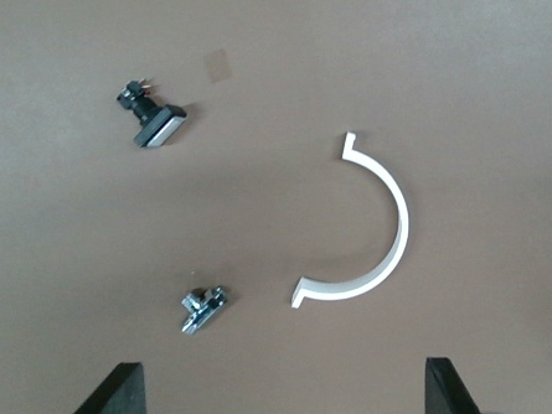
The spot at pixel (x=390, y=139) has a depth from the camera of 0.480 meters.
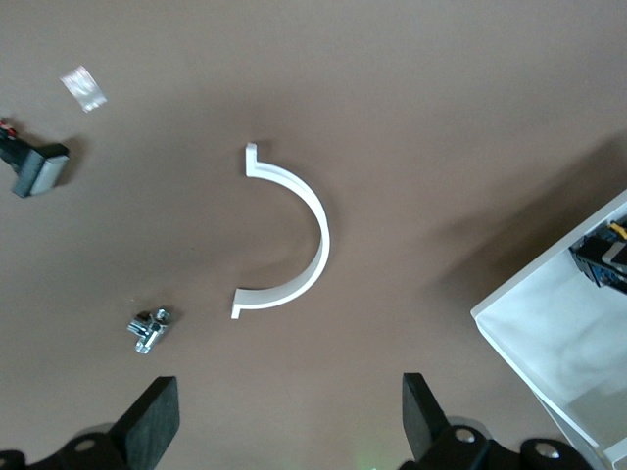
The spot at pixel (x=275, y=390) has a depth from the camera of 0.509 meters.
